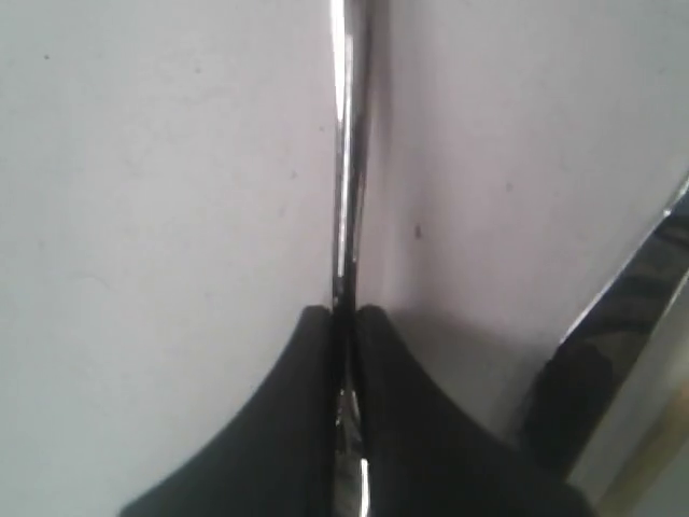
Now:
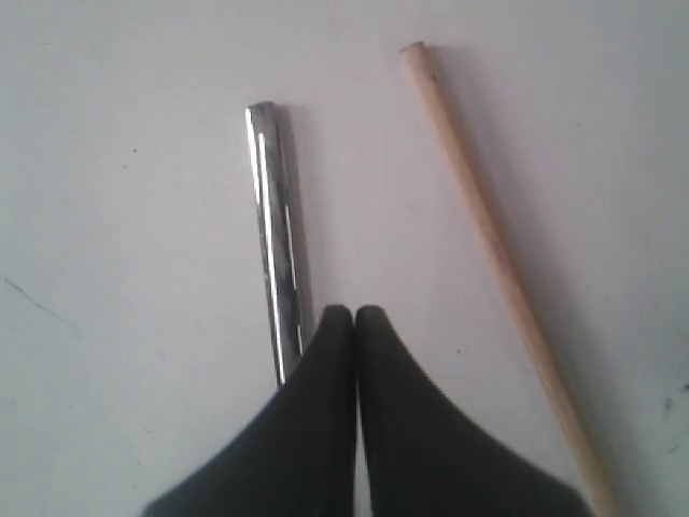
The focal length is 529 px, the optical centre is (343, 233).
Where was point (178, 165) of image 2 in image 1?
out of view
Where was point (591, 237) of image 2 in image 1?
out of view
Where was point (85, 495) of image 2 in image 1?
[246, 189]
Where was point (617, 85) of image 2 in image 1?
out of view
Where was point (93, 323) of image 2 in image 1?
out of view
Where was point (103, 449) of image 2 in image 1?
[283, 123]
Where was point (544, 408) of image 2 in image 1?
out of view
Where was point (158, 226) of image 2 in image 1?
out of view
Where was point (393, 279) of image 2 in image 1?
out of view
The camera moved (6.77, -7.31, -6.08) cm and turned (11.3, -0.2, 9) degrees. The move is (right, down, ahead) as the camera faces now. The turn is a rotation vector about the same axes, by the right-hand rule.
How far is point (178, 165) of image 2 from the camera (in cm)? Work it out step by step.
In image 1: out of view, so can't triangulate
Depth ≈ 18.2 cm
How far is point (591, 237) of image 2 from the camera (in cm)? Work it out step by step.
In image 1: out of view, so can't triangulate
Depth ≈ 16.4 cm
